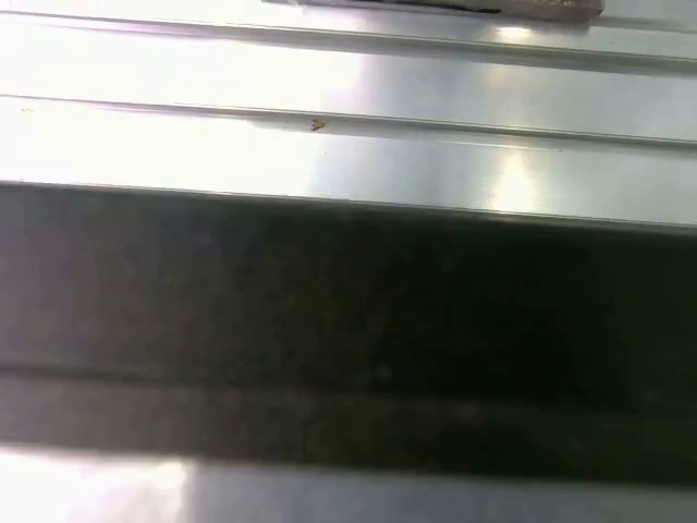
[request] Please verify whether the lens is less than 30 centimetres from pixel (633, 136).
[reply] yes
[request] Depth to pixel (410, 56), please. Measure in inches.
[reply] 8.0 inches
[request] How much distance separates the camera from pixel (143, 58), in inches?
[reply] 7.8 inches
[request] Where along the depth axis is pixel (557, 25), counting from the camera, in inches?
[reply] 8.0 inches
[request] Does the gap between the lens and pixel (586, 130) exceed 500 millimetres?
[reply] no
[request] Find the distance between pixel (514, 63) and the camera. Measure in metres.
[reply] 0.204 metres
